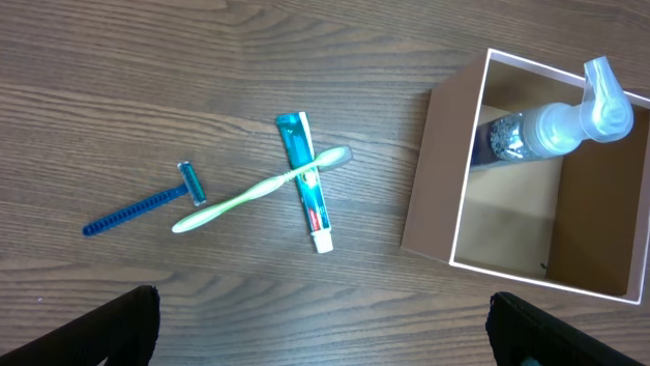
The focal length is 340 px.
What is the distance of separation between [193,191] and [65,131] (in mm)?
136

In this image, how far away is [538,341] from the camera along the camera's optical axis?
0.073m

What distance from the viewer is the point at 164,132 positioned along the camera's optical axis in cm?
33.5

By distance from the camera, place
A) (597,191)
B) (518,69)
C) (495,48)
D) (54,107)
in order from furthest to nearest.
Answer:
(495,48)
(597,191)
(54,107)
(518,69)

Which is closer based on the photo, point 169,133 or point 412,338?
point 169,133

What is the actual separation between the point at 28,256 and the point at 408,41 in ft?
1.449

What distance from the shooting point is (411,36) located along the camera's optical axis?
386mm

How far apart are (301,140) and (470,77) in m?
0.169

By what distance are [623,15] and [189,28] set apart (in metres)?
0.541

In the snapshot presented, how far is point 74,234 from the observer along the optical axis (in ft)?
1.034

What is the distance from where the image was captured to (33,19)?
32.4 centimetres

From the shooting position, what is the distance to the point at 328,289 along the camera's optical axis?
0.350m

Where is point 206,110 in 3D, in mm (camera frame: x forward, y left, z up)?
(343, 121, 74)

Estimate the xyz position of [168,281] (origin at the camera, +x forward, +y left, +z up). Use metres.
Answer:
(0.325, 0.153, -0.096)

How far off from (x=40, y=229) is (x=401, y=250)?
1.159 ft

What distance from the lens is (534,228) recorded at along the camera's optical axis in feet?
1.287

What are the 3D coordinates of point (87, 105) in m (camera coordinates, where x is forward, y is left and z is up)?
(0.325, 0.231, 0.076)

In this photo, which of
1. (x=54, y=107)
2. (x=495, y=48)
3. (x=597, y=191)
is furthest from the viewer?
(x=495, y=48)

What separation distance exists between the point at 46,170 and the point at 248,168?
0.618 ft

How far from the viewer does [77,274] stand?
0.313m

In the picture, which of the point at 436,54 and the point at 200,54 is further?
the point at 436,54

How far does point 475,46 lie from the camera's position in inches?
15.68
